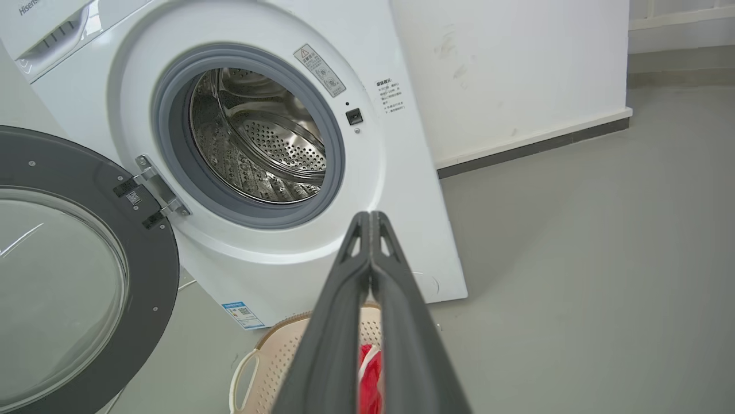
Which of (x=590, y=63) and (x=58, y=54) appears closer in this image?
(x=58, y=54)

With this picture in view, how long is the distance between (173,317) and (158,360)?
0.615ft

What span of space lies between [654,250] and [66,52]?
1.167 meters

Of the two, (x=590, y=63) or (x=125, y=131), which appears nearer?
(x=125, y=131)

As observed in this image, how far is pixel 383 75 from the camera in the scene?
0.395 m

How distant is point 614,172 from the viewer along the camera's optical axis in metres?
0.822

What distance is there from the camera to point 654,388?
417 mm

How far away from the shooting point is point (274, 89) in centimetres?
79.8

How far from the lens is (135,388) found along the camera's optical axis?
808mm

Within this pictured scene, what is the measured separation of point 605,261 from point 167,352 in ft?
4.117

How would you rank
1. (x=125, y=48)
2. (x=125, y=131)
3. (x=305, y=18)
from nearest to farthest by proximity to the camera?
(x=305, y=18) < (x=125, y=48) < (x=125, y=131)

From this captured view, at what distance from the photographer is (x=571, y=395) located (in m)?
0.456

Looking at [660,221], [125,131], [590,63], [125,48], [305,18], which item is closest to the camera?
[305,18]

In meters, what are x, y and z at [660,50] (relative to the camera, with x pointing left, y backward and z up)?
(-1.292, -1.159, 0.672)

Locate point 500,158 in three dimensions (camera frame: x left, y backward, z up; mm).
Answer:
(-511, -1065, 174)

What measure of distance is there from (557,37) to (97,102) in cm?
116.2

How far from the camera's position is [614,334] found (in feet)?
1.649

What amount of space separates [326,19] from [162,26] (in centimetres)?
24.5

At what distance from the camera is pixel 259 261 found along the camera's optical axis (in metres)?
0.632

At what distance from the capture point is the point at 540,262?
0.682 metres

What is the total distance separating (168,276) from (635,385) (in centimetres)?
83.8

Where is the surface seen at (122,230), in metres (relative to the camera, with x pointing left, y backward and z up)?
(0.420, -0.485, -0.044)

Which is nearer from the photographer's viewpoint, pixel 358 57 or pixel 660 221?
pixel 358 57
